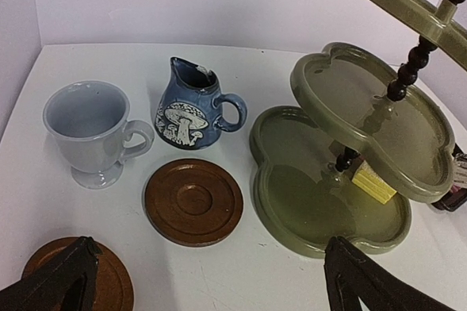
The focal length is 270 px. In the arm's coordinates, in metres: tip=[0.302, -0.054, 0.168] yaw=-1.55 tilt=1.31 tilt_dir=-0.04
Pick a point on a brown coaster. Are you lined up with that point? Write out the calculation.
Brown coaster: at (113, 283)
Where the gripper would land, going straight down: below the picture
Offset right in the picture ~ -0.061 m
Offset up in the picture ~ 0.019 m
Picture right, in the arm's axes = (cos(yaw), sin(yaw)) = (cos(-1.55), sin(-1.55)) = (0.021, -1.000)
Picture up, in the arm's axes = (-sin(yaw), cos(yaw)) = (1.000, 0.021)
Move = offset right * picture right + offset up * picture up = -0.061 * (0.021, -1.000) + 0.019 * (1.000, 0.021) = (0.018, 0.061) m
Target = tip + move = (0.302, -0.054) + (0.018, 0.061) = (0.320, 0.007) m
Distance to move = sqrt(0.018**2 + 0.061**2) = 0.064 m
Lined up (within 0.02 m)? 0.064 >= 0.02, so no
